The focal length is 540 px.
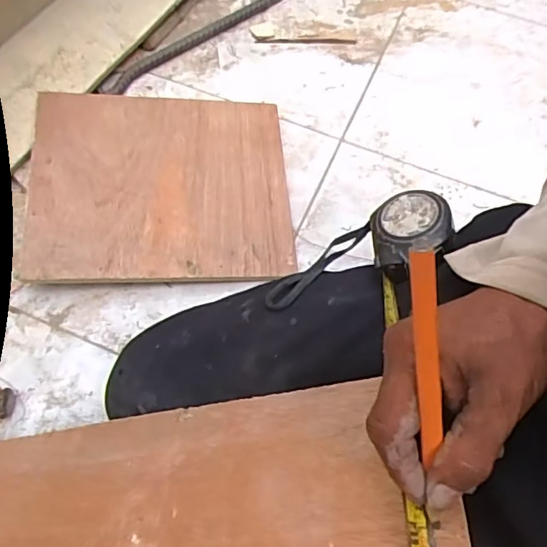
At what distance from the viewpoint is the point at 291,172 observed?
0.714 meters

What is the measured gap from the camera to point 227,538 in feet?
1.130

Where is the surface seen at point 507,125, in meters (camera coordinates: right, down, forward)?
(0.340, -0.215, 0.784)

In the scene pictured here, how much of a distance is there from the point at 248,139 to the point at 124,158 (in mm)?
158

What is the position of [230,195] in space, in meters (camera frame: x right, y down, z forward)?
(-0.052, -0.095, 0.659)

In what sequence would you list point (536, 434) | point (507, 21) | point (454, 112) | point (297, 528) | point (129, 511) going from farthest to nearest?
point (507, 21) > point (454, 112) > point (129, 511) > point (297, 528) > point (536, 434)

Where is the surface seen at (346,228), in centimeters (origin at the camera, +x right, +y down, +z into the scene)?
(9.3, -5.7, 68.3)

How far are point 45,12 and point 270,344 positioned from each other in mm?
585

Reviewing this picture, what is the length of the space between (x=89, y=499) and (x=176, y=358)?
0.398 feet

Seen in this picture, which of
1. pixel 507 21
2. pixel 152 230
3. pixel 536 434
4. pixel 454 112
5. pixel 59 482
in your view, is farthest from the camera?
pixel 507 21

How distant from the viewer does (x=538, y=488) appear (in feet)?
0.899

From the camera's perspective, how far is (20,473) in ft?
1.481

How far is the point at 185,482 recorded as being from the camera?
0.378 metres

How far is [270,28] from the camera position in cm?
85.0

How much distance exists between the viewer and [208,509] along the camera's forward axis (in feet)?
1.182

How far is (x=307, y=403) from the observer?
372mm

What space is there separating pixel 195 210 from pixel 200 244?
0.046 m

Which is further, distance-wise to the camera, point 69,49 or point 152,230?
point 69,49

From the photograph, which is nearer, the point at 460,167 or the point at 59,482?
the point at 59,482

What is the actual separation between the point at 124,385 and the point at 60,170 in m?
0.303

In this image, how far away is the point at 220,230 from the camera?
24.96 inches

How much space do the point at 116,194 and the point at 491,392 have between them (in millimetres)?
490

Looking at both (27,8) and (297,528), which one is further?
(27,8)
